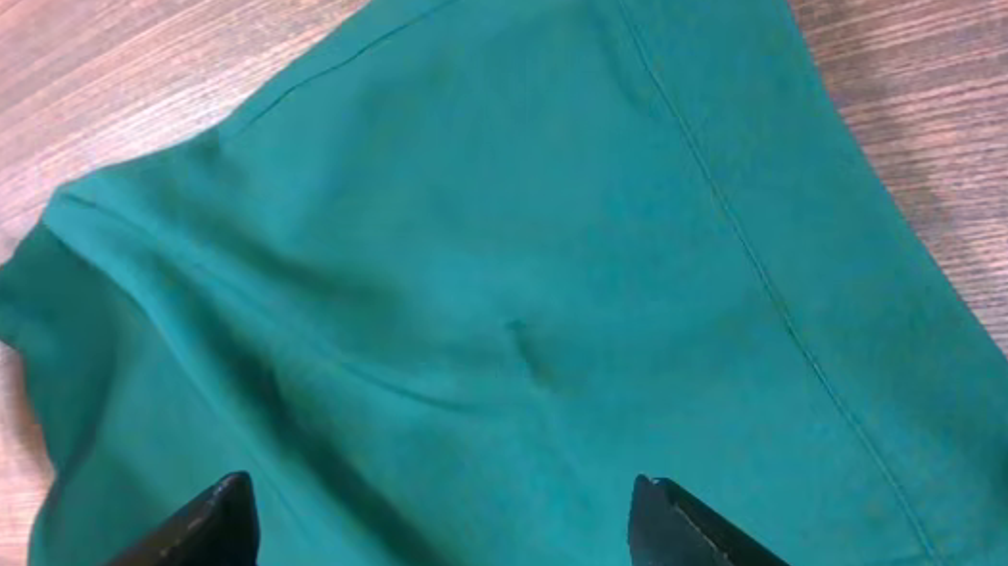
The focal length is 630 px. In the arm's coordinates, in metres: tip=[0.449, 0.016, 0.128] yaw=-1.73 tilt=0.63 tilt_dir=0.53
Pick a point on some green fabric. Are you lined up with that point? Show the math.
Green fabric: at (527, 269)
Where the gripper would land if it went straight down: (624, 392)
Gap right in the picture ≈ -0.034 m
Gap up in the picture ≈ 0.043 m
Picture right, in the arm's axes = (cos(yaw), sin(yaw)) = (cos(-1.73), sin(-1.73)) = (-0.159, -0.987)
Picture up, in the arm's axes = (-sin(yaw), cos(yaw)) = (0.987, -0.159)
Move = gap right × picture right + gap up × picture up = -0.034 × (-0.159, -0.987) + 0.043 × (0.987, -0.159) = (0.048, 0.027) m
New position = tip + move = (0.449, 0.016) + (0.048, 0.027) = (0.497, 0.043) m
Distance to move = √(0.048² + 0.027²) = 0.055 m
Lined up (within 0.02 m)? 0.055 ≥ 0.02, so no
